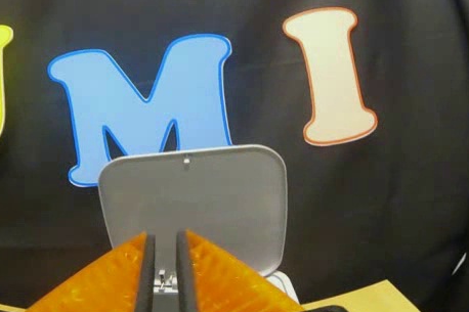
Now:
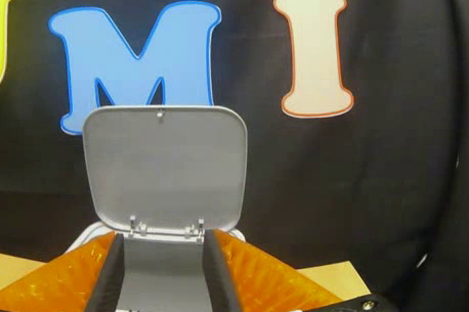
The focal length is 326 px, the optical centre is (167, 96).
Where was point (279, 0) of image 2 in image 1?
[288, 24]
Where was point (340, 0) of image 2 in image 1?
[350, 17]
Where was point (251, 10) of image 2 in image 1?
[261, 38]
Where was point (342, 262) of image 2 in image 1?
[381, 281]
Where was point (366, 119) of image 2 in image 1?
[389, 135]
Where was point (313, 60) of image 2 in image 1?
[331, 84]
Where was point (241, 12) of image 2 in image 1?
[251, 41]
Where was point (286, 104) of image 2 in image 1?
[308, 133]
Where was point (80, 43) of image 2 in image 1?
[83, 89]
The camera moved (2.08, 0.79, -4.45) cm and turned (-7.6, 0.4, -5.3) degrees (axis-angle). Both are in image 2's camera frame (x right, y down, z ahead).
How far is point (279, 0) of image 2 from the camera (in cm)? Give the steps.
Same point in image 1: (288, 24)
Lens distortion: too large to triangulate
Estimated depth: about 61.4 cm
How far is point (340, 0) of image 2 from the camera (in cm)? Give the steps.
Same point in image 1: (350, 17)
Lens distortion: too large to triangulate
Estimated depth: about 60.6 cm
